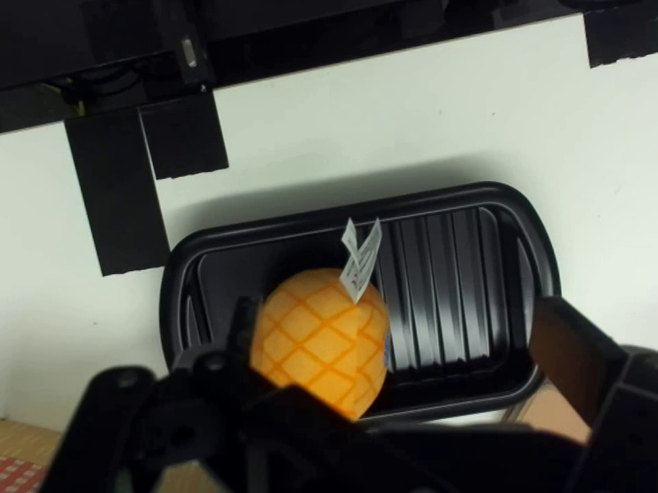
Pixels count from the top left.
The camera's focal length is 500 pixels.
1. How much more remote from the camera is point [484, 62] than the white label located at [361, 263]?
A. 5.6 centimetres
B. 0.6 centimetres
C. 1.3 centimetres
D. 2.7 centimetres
A
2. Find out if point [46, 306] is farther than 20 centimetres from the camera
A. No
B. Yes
B
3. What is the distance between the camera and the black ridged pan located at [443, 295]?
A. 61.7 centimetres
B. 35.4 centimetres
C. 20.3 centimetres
B
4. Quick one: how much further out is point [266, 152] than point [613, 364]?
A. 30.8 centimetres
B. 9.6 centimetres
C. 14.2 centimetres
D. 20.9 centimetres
D
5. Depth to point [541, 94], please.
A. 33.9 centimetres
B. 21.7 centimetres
A
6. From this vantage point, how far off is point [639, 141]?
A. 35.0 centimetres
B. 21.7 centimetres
A
